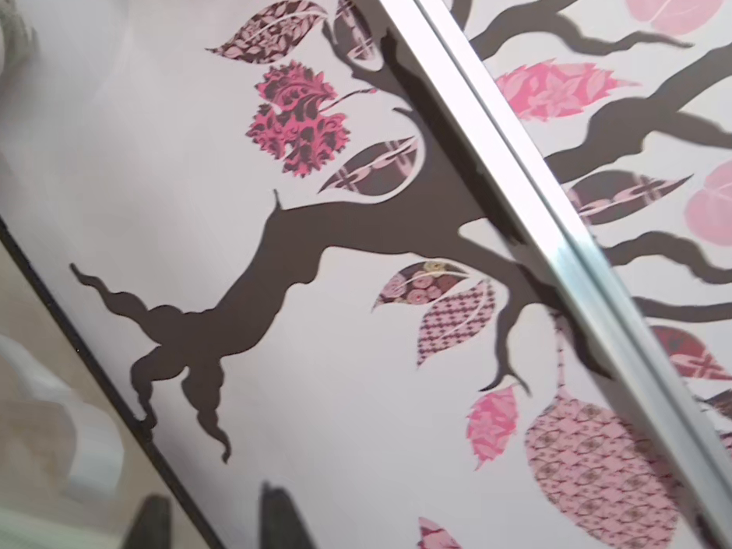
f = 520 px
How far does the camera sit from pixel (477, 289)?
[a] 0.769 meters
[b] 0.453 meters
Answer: b
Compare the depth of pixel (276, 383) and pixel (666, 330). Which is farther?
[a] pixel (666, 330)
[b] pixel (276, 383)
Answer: b
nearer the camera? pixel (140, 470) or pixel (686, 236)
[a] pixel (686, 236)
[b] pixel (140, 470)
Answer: a
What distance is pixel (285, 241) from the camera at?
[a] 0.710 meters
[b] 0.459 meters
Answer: b
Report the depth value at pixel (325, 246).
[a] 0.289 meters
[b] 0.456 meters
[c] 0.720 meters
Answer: b
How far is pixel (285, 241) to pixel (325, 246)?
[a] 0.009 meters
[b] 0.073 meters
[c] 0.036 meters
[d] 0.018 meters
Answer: c
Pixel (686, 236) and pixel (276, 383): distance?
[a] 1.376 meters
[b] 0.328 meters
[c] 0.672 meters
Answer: b
